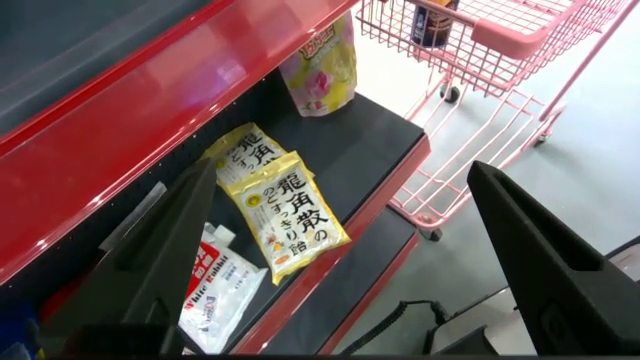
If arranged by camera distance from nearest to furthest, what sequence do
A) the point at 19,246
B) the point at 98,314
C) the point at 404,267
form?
the point at 98,314 → the point at 19,246 → the point at 404,267

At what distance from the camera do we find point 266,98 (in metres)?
0.666

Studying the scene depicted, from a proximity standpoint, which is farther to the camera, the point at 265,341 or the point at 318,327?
the point at 318,327

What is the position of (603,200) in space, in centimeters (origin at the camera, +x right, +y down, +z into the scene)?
(90.8, 4.7, 105.3)

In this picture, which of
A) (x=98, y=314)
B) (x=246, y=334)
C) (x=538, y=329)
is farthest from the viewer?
(x=246, y=334)

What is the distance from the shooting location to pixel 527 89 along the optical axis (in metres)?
1.310

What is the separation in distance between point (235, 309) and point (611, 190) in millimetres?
1233

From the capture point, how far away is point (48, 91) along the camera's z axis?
123mm

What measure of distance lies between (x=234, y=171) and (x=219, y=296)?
0.703 feet

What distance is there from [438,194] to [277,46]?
0.966 meters

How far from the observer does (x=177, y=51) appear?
0.142 meters

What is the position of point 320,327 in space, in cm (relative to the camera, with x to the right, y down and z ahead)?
(0.1, 35.9, 83.5)

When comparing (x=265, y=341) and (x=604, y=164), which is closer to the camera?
(x=265, y=341)

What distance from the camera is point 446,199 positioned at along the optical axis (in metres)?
1.040

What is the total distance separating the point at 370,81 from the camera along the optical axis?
4.323ft

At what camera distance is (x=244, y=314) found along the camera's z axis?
0.475m

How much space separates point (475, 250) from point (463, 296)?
150mm

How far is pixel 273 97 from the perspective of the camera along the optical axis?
2.210ft

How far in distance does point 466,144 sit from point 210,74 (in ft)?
3.724

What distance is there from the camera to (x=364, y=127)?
0.631 m

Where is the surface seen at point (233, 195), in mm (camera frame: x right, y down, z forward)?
(-147, 17, 560)

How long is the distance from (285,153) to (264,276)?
0.716 ft

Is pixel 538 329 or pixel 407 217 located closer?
pixel 538 329
